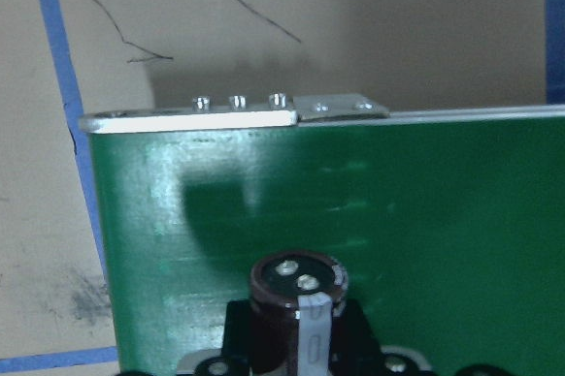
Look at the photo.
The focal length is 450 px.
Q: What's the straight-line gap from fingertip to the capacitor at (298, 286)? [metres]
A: Around 0.029 metres to the capacitor at (298, 286).
